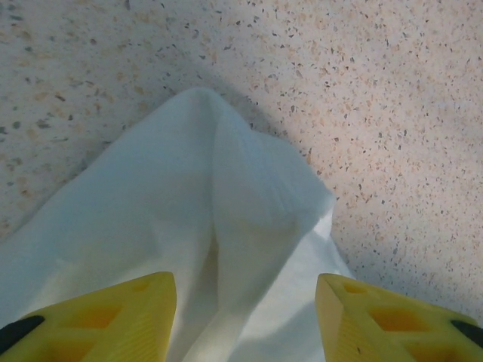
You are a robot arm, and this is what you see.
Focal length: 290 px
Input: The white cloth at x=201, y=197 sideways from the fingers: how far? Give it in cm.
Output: 2.0 cm left
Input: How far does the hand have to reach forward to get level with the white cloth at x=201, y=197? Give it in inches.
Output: 1.8 in
